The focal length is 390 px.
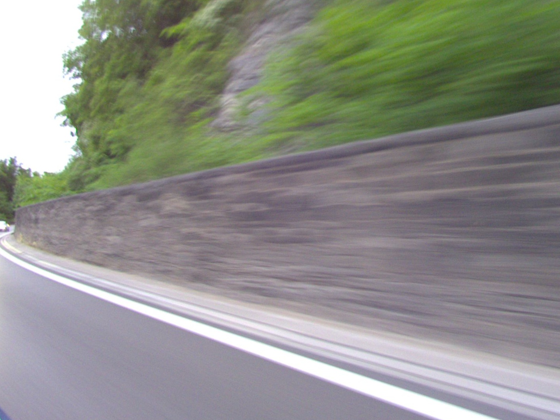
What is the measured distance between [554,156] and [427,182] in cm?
132

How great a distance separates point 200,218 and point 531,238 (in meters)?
6.26

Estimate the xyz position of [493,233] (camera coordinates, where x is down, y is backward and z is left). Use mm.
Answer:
(245, -4087, -2300)

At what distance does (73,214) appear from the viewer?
1601 centimetres

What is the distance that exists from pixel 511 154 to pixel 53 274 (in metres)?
13.0

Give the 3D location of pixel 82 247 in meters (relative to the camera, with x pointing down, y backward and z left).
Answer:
(1.31, -14.71, 7.11)

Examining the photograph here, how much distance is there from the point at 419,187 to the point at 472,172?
26.6 inches

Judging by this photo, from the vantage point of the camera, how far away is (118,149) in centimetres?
2905

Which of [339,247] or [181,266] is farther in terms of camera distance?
[181,266]

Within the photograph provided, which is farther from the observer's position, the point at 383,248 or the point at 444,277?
the point at 383,248

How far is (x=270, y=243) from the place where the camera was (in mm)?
6793

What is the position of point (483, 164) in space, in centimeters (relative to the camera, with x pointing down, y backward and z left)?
(-49, -424, -227)

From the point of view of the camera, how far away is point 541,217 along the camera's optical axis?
375 centimetres

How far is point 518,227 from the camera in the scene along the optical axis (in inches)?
156

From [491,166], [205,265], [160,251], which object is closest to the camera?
[491,166]

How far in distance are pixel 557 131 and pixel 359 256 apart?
2.67m

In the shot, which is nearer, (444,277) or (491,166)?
(491,166)

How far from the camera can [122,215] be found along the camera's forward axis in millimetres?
11864

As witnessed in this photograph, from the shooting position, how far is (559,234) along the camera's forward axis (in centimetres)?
367

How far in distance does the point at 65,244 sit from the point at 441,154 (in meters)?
16.3

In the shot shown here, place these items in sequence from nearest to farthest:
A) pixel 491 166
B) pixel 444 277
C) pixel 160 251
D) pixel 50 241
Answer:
pixel 491 166 → pixel 444 277 → pixel 160 251 → pixel 50 241

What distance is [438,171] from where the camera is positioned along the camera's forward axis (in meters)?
4.60

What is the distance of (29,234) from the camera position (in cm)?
2561
